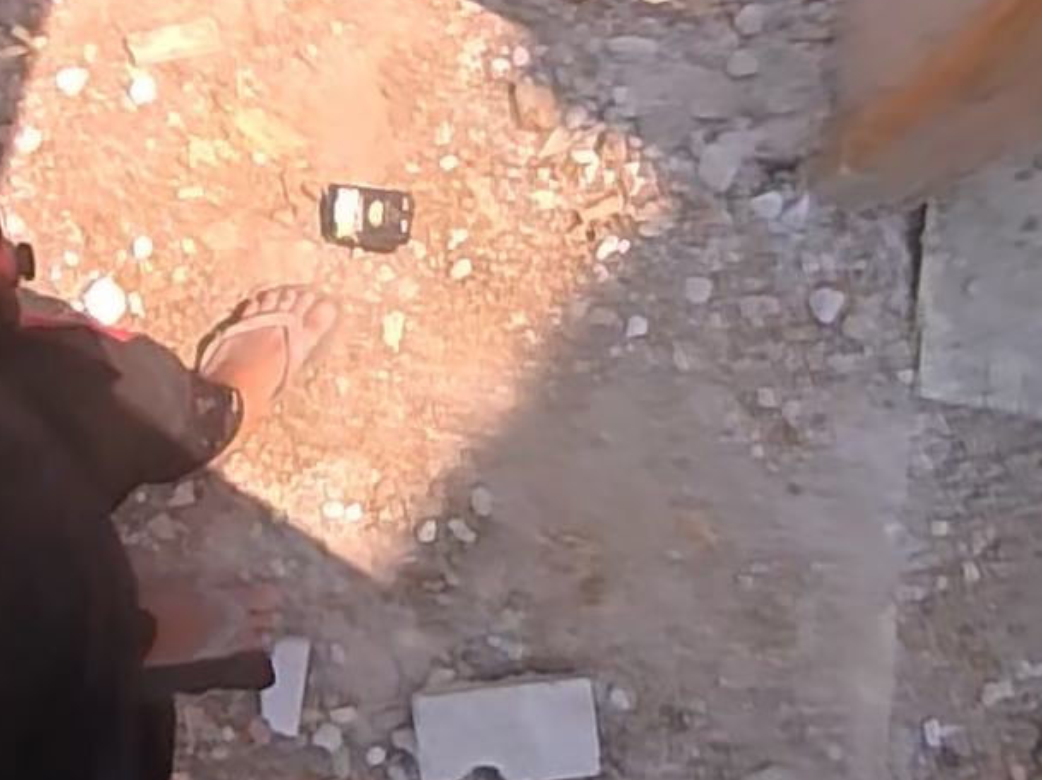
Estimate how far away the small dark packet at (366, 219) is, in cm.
151.4
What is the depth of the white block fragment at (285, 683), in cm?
134.7
